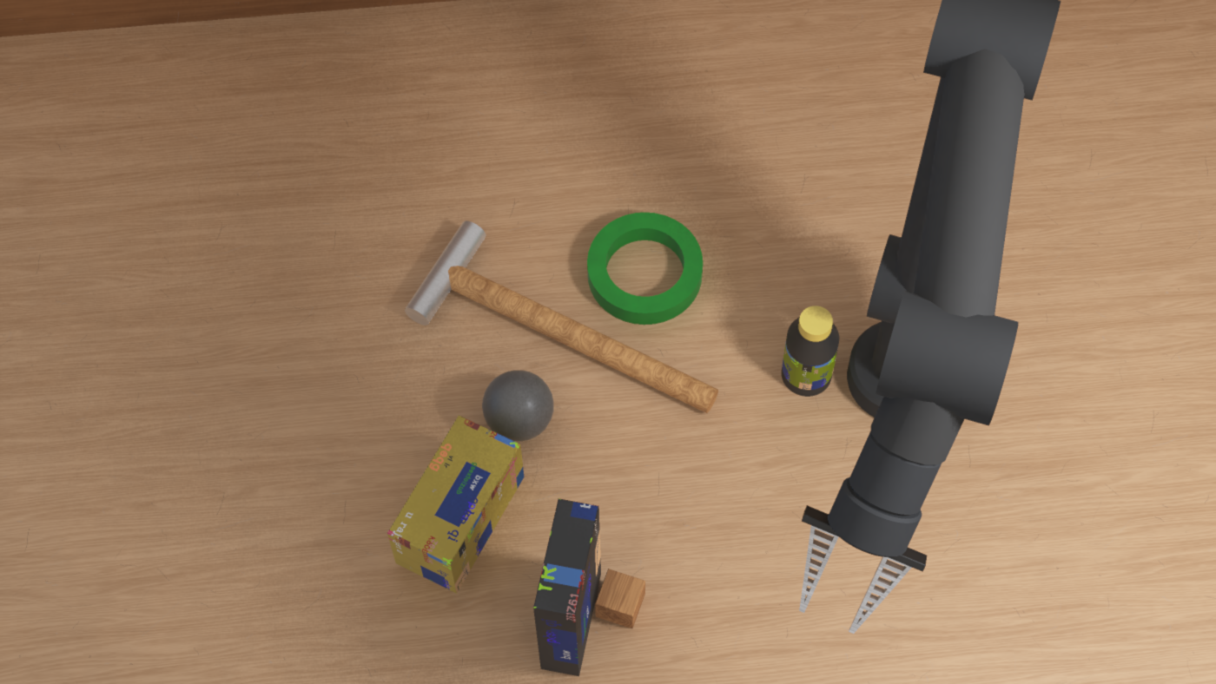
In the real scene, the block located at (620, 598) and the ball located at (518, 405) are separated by 0.2 m, point to point.
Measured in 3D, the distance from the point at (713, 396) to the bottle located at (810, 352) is 0.1 m.
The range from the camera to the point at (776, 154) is 2.0 m.
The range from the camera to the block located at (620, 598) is 1.8 m.
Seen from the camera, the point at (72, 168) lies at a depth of 2.0 m.
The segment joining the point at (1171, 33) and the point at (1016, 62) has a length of 0.7 m.
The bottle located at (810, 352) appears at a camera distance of 1.9 m.
